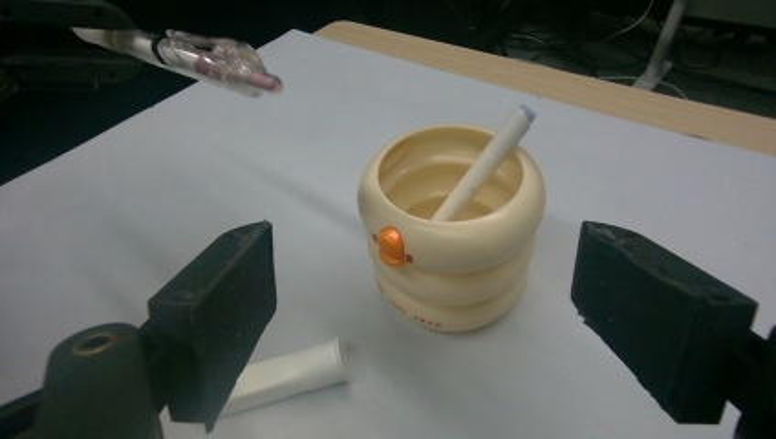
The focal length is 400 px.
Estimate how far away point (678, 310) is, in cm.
6.7
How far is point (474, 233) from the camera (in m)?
0.187
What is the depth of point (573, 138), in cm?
36.9
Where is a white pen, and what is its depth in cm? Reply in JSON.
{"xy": [485, 165], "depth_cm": 22.0}
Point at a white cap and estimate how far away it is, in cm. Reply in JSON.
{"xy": [284, 375], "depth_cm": 22.9}
